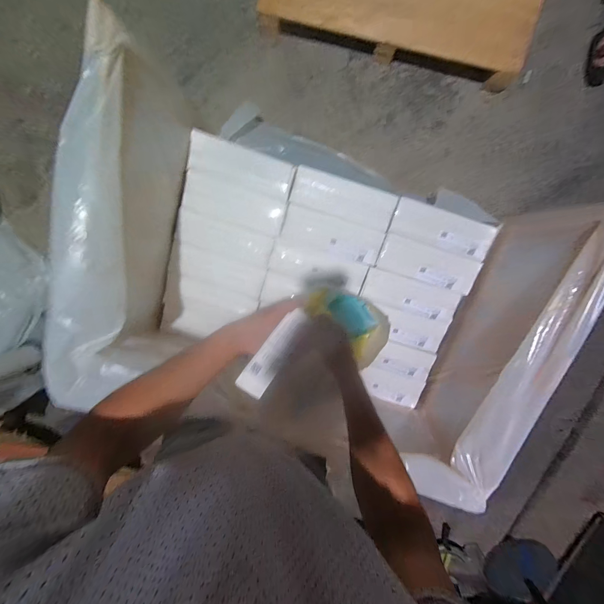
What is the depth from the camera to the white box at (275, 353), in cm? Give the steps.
Opposite edges: (301, 309), (245, 392)
Real span across the view ~ 18.2 cm
Span in the image = sqrt((301 - 245)**2 + (392 - 309)**2) = 100 px
Focal length ~ 260 px
Depth = focal length * real span / span in the image = 260 * 18.2 / 100 = 47.3 cm
